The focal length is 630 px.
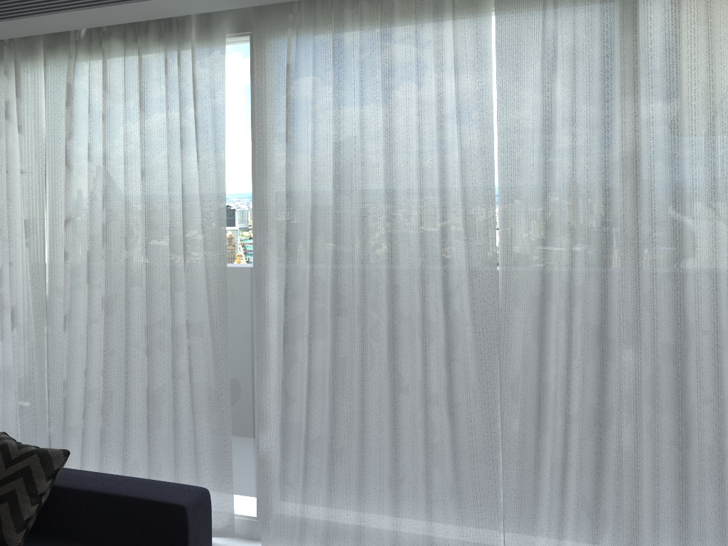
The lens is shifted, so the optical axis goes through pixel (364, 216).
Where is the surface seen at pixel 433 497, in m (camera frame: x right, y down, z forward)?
(0.30, 1.19, 2.67)

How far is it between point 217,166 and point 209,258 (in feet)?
1.47

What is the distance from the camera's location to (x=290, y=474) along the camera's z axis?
9.46 feet

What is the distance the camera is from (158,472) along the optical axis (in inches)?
125

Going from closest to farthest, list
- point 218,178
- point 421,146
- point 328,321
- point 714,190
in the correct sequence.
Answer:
point 714,190
point 421,146
point 328,321
point 218,178

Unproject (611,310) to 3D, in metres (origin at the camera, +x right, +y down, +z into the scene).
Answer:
(0.96, 0.36, 2.44)

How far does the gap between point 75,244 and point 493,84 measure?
2.28 m

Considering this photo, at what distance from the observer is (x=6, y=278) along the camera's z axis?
348cm

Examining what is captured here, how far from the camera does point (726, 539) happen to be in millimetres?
2344

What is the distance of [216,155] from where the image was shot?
10.0 ft

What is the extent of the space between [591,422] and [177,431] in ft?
6.41

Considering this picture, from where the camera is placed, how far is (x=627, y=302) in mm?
2458

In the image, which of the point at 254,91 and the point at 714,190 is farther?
the point at 254,91

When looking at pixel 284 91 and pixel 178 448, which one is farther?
pixel 178 448

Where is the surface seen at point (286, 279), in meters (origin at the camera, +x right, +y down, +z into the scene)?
(-0.35, 0.28, 2.83)

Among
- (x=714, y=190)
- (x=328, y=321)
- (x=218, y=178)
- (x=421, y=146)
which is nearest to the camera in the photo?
(x=714, y=190)

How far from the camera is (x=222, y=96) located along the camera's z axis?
3060mm

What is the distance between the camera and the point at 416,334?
273 cm

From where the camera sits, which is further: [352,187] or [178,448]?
[178,448]

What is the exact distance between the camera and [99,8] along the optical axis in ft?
9.46

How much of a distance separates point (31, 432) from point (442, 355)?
7.71 feet

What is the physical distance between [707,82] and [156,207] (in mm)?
2518

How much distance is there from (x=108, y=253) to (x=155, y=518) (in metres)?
1.37
